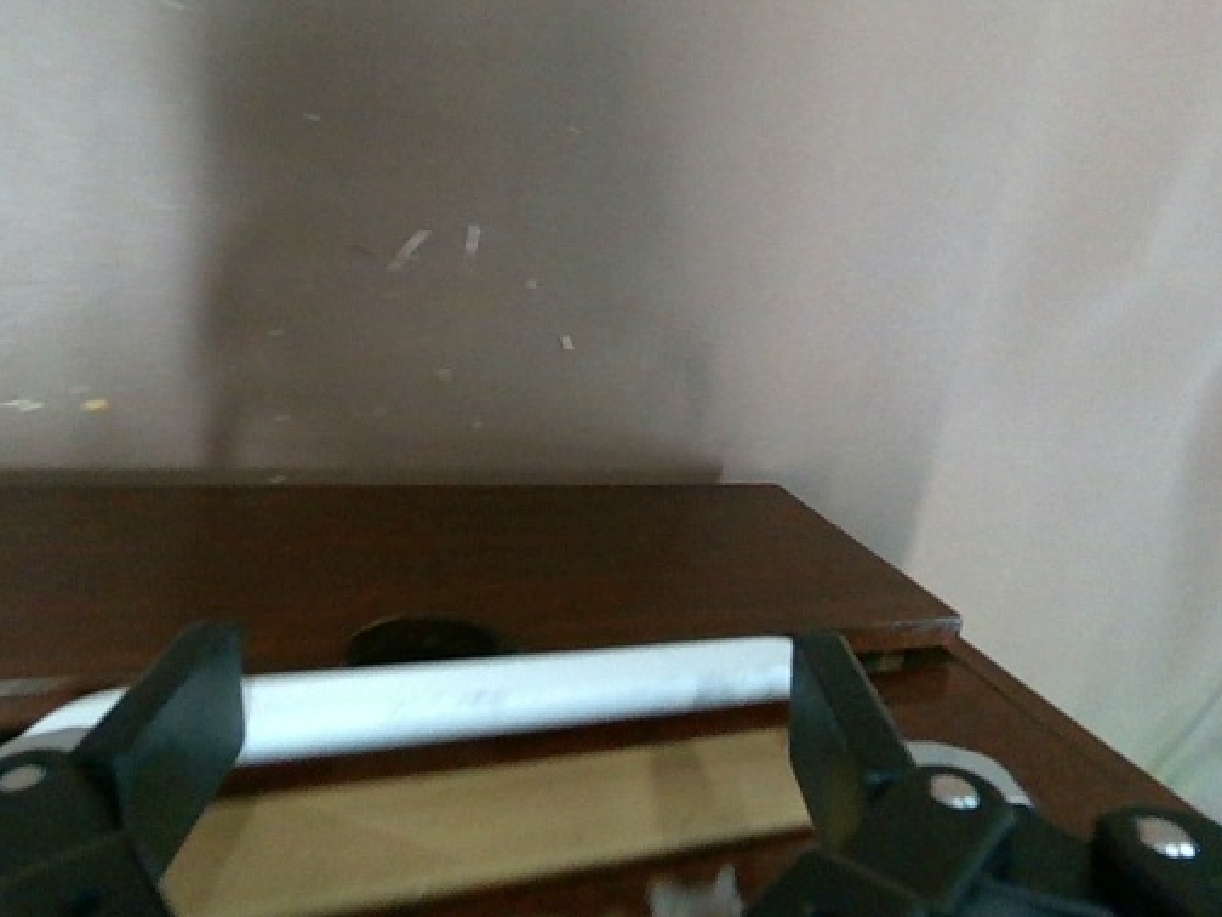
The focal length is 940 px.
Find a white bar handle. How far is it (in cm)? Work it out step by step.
Position in the image: (537, 692)
Edge pixels: (511, 655), (519, 733)
Apparent size = √((519 - 511)² + (733 - 655)²) = 78 px
True size ≈ 1.4 cm
Distance = focal length × true size / apparent size = 940 × 1.4 / 78 = 16.9 cm
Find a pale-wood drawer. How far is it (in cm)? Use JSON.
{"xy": [488, 816], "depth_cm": 18.3}
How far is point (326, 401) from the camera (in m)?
0.305
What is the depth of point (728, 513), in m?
0.330
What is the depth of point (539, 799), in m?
0.189
